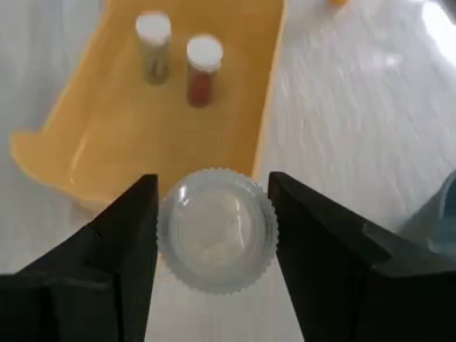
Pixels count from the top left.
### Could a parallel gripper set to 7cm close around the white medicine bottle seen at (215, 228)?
Yes

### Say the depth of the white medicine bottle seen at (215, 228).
9cm

